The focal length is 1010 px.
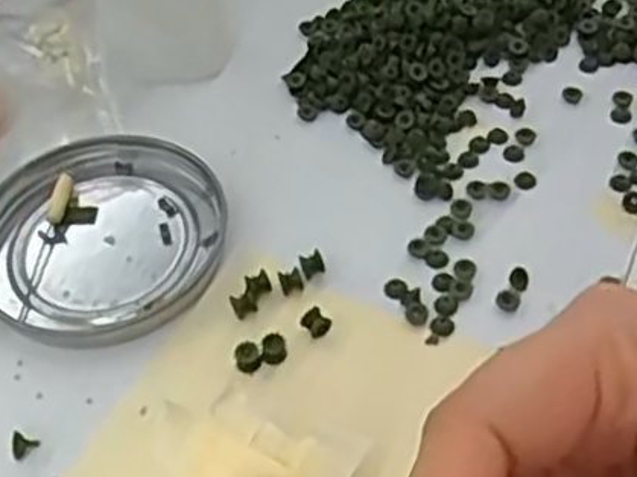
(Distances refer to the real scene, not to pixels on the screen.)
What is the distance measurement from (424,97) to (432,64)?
0.016 m

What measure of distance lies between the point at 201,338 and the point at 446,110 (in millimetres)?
121

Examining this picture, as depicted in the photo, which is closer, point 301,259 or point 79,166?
point 301,259

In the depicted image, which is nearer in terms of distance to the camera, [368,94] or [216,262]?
[216,262]

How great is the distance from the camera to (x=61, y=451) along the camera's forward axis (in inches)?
11.29

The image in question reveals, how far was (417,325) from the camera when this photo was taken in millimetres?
304

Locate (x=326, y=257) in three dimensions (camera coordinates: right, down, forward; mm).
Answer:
(3, 6, 320)

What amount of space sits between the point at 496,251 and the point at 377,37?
0.103 meters

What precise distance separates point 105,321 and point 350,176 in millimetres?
94

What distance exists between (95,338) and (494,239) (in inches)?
5.02

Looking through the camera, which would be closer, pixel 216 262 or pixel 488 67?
pixel 216 262

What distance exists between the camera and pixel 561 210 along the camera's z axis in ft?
1.079

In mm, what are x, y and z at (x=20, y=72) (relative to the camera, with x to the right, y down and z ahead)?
(-102, -57, 347)

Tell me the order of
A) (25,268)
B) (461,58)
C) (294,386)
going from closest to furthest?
1. (294,386)
2. (25,268)
3. (461,58)

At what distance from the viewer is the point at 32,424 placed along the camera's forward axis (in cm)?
29.2

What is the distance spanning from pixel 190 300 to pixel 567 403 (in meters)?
0.158

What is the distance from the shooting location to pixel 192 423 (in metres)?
0.251

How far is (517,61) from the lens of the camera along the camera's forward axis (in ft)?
1.222

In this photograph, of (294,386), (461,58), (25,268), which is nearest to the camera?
(294,386)

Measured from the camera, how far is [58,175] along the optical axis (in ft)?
1.113

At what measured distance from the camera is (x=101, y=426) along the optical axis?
0.955 ft

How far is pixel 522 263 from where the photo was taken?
314 millimetres

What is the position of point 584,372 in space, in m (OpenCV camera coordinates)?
(0.049, 0.025, 0.184)
